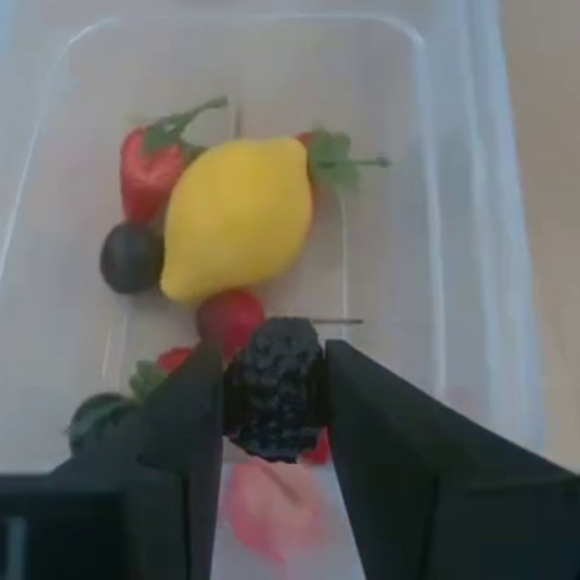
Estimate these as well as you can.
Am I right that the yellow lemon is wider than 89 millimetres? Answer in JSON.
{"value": false}
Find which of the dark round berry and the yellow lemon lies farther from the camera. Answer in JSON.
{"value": "dark round berry"}
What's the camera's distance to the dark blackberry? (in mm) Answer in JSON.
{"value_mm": 91}
